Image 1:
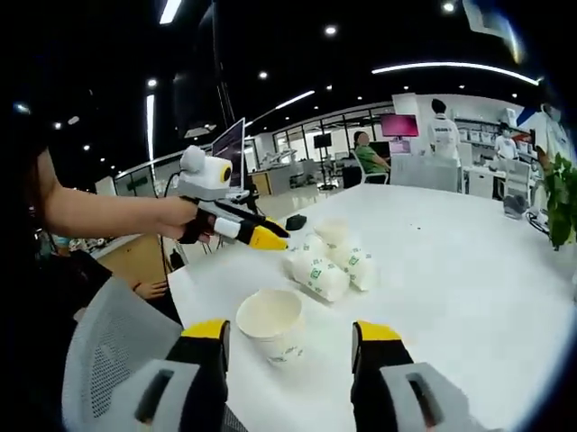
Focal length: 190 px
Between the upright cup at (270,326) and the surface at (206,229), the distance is 17 cm.
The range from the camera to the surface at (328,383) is 17 cm.
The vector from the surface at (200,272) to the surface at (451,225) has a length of 77 cm.
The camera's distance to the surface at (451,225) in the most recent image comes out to 44 cm.
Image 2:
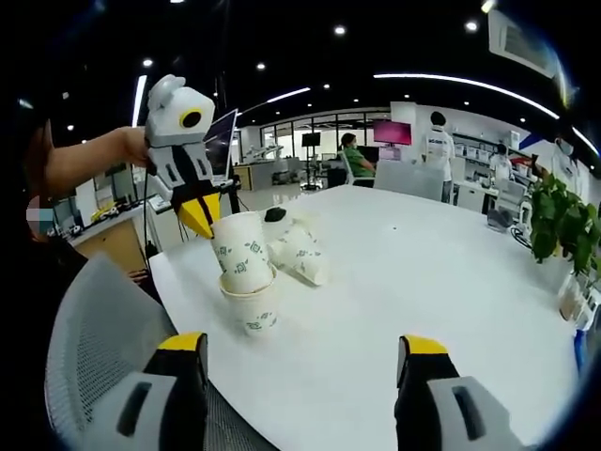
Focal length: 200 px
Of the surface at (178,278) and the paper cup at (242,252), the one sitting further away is the surface at (178,278).
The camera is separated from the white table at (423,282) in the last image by 33 cm.
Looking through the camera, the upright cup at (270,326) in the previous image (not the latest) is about 17 cm away.
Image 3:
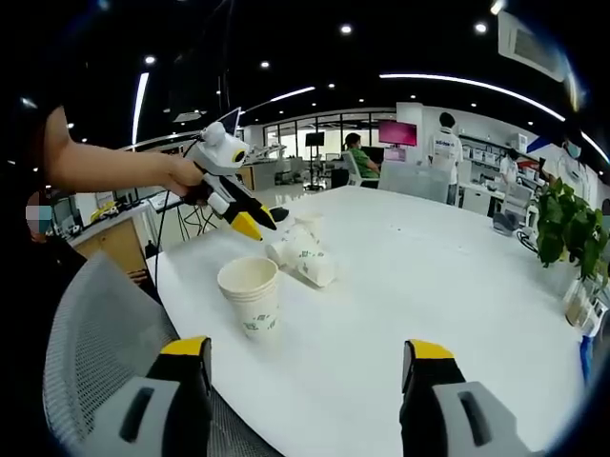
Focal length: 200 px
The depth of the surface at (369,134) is 458 cm.
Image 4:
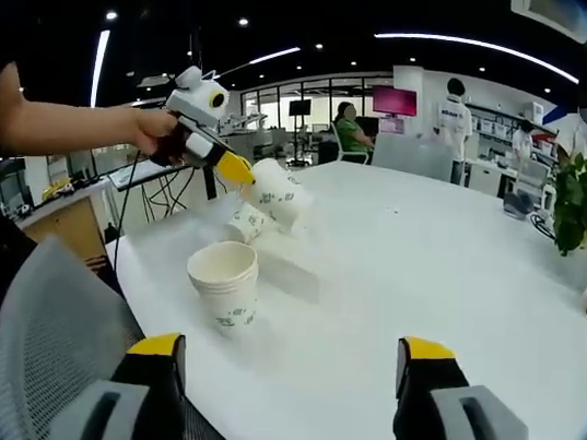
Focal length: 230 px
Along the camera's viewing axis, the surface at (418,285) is 31 cm out.
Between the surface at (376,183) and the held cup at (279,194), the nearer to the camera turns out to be the held cup at (279,194).
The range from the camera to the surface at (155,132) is 26 cm.
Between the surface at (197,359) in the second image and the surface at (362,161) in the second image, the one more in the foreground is the surface at (197,359) in the second image.
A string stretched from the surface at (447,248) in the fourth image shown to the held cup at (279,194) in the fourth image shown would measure 38 cm.
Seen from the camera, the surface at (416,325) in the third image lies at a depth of 25 cm.
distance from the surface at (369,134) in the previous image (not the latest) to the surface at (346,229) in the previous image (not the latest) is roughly 516 cm
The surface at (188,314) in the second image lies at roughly 28 cm from the camera.
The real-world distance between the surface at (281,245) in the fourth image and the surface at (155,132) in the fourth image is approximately 30 cm.
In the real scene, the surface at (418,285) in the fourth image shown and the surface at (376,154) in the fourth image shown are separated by 100 cm, point to point.
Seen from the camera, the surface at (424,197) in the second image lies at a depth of 94 cm.
